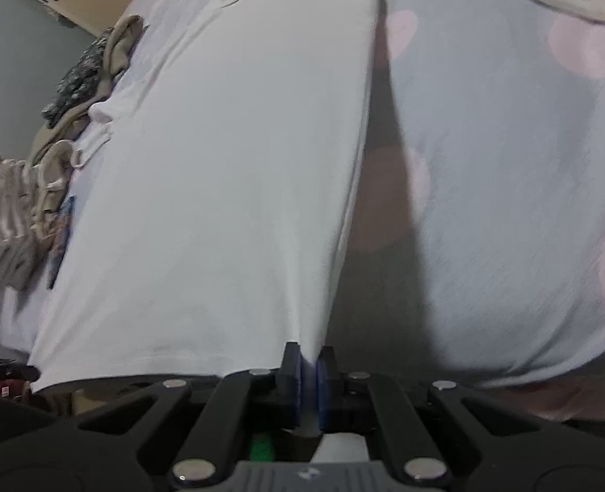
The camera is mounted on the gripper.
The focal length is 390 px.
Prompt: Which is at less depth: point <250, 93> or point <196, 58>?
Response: Point <250, 93>.

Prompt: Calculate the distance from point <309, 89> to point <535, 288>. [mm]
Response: 196 millimetres.

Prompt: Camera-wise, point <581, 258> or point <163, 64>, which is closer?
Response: Point <581, 258>.

